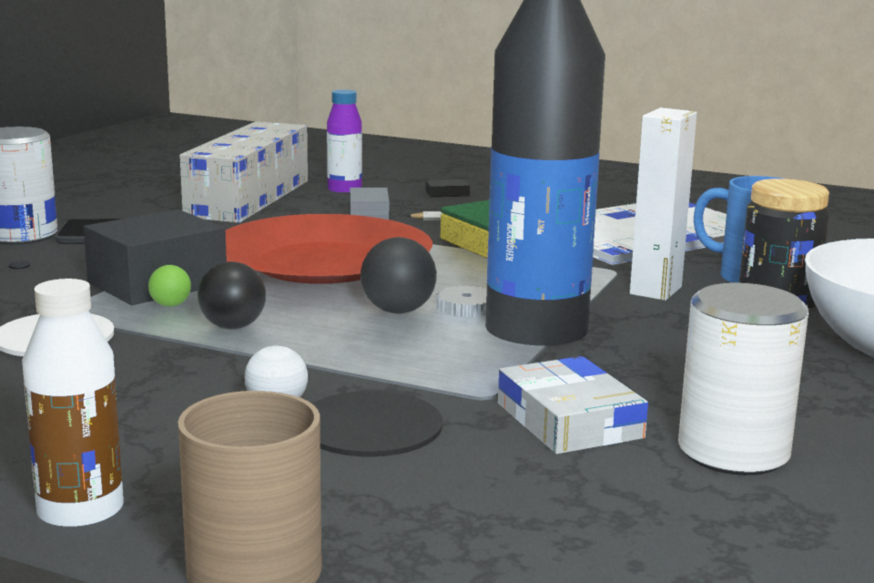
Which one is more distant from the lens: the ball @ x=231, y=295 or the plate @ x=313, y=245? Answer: plate
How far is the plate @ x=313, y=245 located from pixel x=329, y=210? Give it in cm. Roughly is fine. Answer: 17
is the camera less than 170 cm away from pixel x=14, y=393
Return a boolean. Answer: True
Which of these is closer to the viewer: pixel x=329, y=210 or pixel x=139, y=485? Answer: pixel x=139, y=485
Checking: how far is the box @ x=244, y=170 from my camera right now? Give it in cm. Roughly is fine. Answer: 134
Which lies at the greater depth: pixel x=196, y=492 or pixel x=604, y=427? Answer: pixel x=604, y=427
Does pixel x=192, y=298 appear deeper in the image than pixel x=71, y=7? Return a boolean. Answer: False
